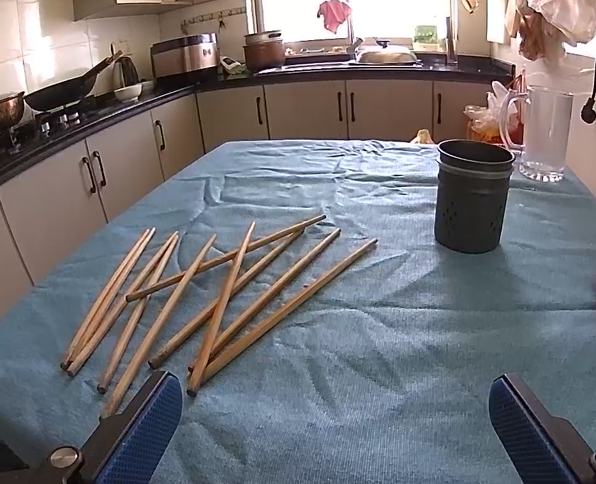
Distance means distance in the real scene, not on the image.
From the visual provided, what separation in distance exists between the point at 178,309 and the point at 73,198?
3.304ft

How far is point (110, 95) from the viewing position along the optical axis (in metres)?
1.624

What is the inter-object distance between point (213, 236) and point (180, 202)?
14.3 centimetres

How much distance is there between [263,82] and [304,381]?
1.620 m

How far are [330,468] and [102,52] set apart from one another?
7.224 ft

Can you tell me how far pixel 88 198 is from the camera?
3.851ft

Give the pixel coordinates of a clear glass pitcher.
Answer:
[545,133]

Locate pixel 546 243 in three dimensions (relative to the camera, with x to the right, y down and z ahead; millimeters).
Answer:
(274, -1, 372)

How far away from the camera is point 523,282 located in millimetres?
320

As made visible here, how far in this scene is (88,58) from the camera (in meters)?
1.646

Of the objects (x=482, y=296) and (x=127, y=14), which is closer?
(x=482, y=296)

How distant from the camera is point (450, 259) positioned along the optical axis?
0.367 m

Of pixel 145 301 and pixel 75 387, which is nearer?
pixel 75 387

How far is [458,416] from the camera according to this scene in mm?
208

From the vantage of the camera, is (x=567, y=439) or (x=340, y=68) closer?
(x=567, y=439)

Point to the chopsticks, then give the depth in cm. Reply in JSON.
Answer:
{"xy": [221, 302], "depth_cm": 31.5}

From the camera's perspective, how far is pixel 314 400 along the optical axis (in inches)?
9.27

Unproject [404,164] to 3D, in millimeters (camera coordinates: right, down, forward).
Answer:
(174, -130, 620)

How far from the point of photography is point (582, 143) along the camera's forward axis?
2.338 ft
